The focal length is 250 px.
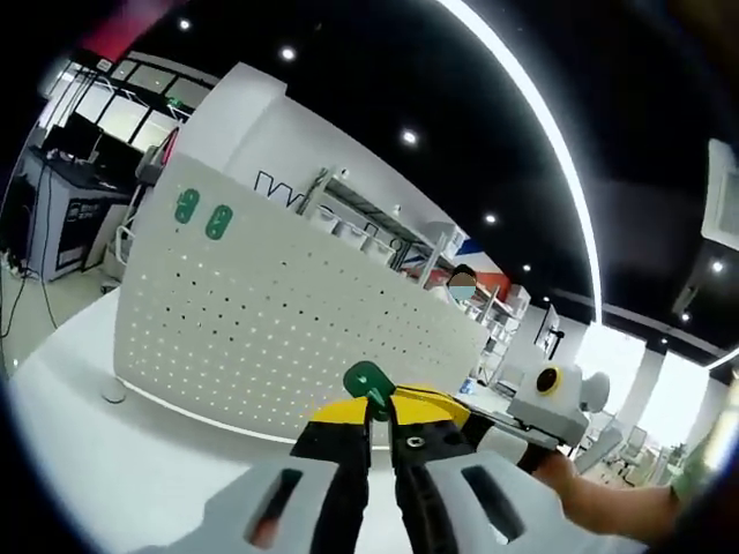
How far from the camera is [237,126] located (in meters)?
1.759

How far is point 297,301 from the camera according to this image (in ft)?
1.060

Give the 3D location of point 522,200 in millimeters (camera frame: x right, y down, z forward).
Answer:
(1879, -1052, 2594)

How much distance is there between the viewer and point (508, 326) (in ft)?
14.532

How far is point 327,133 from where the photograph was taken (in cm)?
246.5

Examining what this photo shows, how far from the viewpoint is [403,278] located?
394 mm

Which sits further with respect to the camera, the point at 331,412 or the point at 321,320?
the point at 321,320

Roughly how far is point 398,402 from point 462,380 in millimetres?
529

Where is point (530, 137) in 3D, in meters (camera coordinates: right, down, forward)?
(1.502, -1.403, 1.704)

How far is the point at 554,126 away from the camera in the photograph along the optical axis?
1.040 m

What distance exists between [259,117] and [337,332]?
2595 millimetres

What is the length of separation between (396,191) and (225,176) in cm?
305.4

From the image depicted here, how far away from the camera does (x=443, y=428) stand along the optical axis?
0.069m

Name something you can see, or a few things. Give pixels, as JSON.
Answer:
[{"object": "white bench", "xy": [71, 462]}]

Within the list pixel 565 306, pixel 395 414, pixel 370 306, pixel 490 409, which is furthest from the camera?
pixel 565 306

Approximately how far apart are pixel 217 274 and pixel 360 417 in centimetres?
27.5

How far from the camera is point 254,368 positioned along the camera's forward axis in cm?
31.2

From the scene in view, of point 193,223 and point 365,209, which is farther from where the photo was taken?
point 365,209
